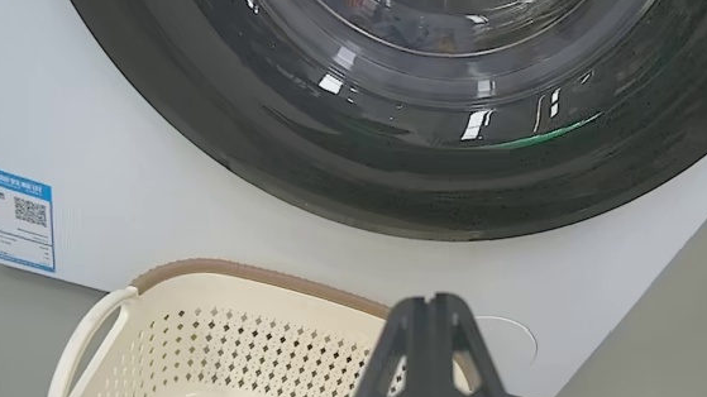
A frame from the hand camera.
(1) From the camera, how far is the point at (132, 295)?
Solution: 0.462 meters
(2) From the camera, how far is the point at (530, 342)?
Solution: 0.576 meters
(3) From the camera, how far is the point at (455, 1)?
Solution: 0.420 meters
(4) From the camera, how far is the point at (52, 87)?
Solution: 0.469 meters
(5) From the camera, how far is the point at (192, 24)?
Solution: 0.400 meters
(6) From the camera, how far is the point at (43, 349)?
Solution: 0.569 meters
